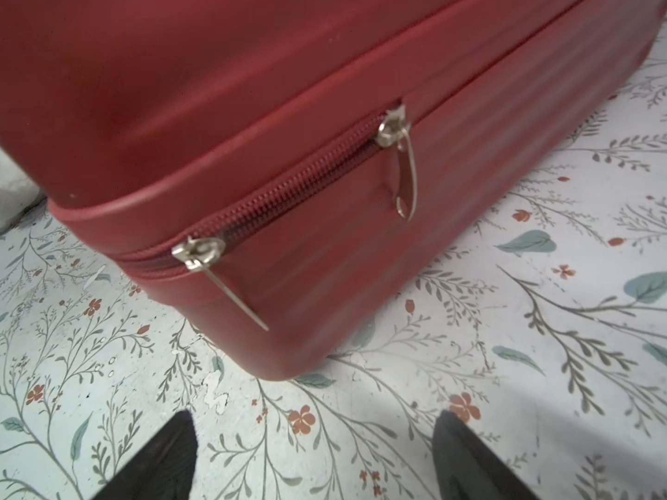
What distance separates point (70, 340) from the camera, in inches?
10.5 inches

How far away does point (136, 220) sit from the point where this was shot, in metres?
0.083 metres

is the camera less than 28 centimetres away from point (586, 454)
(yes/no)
yes

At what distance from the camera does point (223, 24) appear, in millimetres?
75 millimetres

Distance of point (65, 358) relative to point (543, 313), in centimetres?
36.2 centimetres

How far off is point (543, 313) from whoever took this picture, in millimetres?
184 millimetres

